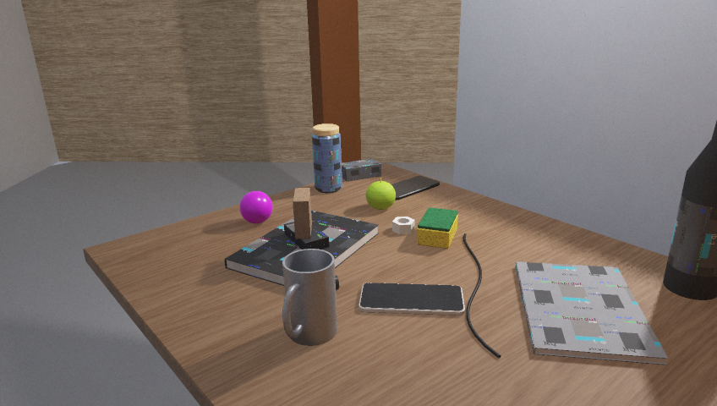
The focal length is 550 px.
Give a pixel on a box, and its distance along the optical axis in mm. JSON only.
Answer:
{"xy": [361, 169], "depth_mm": 1355}

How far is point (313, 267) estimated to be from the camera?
2.542 ft

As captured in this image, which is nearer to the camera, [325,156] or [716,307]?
[716,307]

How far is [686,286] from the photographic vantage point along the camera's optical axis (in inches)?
32.61

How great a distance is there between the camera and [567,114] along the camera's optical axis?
1361 mm

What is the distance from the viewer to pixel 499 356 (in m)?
0.71

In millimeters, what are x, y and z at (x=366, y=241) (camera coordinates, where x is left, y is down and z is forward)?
(-15, 73, 1034)

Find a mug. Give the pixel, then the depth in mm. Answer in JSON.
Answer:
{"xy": [309, 297], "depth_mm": 716}

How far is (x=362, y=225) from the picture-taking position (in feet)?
3.48

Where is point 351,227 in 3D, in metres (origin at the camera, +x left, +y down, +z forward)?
(0.014, 0.048, 1.052)

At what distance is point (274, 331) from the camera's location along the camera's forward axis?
0.78 meters

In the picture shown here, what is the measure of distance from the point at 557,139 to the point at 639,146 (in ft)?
0.67

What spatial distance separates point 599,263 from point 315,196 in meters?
0.61

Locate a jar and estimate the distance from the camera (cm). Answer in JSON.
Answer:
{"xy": [326, 158], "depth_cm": 124.3}

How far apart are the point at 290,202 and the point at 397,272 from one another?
0.40 m

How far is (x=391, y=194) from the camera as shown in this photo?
1154 mm

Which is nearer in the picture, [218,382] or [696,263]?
[218,382]

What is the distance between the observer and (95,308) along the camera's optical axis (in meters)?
2.60

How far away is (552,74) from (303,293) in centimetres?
96.0
